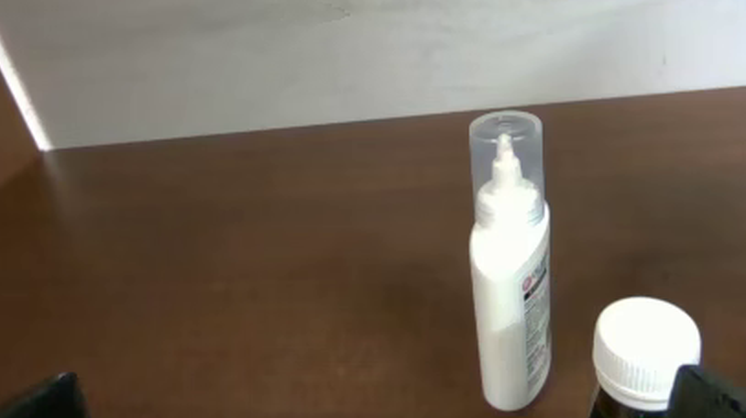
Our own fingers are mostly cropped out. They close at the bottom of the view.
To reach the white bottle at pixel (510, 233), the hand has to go right.
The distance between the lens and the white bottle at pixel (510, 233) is twenty-five centimetres.
